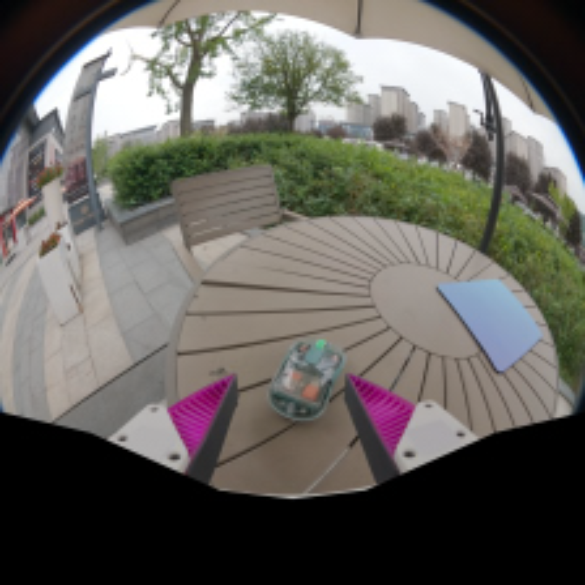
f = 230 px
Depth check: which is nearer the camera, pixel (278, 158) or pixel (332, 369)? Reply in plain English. In this photo, of pixel (278, 158) and pixel (332, 369), the one closer to the camera is pixel (332, 369).
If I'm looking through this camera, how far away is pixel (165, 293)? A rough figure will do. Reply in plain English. Relative to the camera, pixel (165, 293) sits at a depth of 1569 mm.
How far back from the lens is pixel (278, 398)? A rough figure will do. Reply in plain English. The distance between the camera and pixel (278, 398) comes out to 195 mm.
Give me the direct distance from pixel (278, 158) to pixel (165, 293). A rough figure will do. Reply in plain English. From pixel (278, 158) to pixel (165, 293) it is 2171 mm.
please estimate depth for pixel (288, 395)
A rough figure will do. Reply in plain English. The range from the camera to pixel (288, 395) is 188 mm.
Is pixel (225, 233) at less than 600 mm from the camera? no
